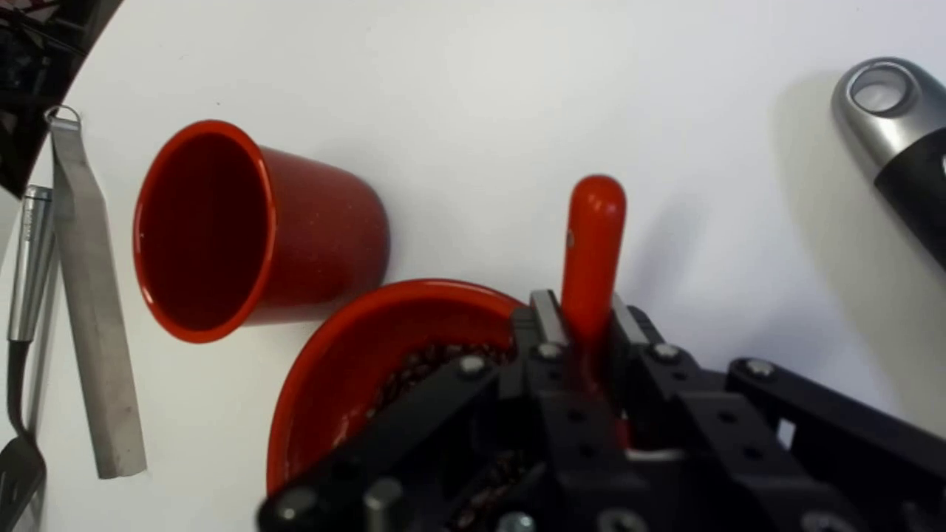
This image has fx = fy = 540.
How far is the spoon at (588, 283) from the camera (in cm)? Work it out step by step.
Actual size ≈ 1.3 cm
Opposite edges: (563, 280), (613, 286)
Apparent size = √((613 − 563)² + (286 − 280)²) = 50 px
Distance from the camera = focal length × actual size ÷ apparent size = 540 × 1.3 ÷ 50 = 14.0 cm
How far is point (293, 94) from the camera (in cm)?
31.3
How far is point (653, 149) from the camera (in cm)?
21.4
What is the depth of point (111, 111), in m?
0.410
